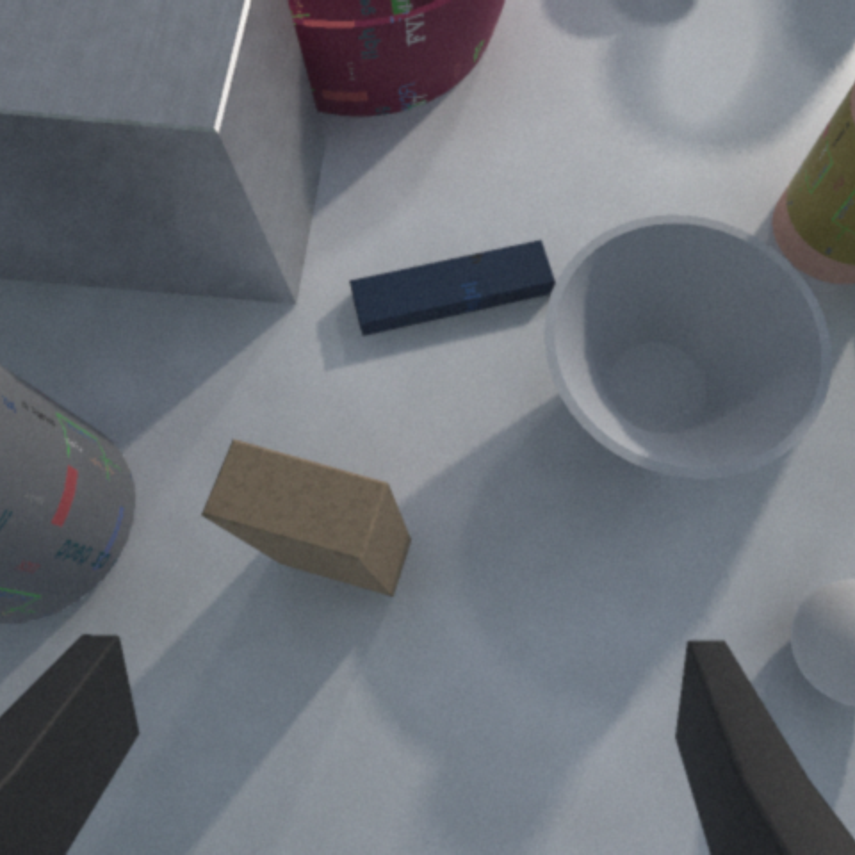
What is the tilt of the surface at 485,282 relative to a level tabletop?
Roughly 0°.
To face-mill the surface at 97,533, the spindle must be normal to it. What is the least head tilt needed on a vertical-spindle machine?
Roughly 90°.
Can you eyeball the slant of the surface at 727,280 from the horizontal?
Roughly 59°.
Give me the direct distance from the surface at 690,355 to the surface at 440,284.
Roughly 10 cm.
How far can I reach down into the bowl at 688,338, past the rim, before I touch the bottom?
Roughly 4 cm.
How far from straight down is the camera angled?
Roughly 19°.
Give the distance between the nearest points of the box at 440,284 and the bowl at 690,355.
Roughly 3 cm.
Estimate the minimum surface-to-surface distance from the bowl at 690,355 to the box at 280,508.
Roughly 6 cm.
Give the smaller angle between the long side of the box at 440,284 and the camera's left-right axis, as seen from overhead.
Roughly 13°.
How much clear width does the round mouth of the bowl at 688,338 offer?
Roughly 9 cm.
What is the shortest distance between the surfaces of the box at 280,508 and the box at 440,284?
Roughly 7 cm.
